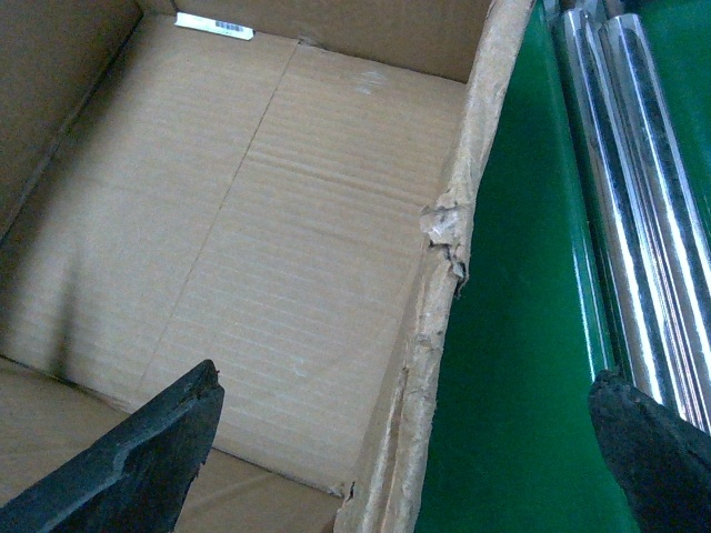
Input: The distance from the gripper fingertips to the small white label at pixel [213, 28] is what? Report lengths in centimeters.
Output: ~36.8 cm
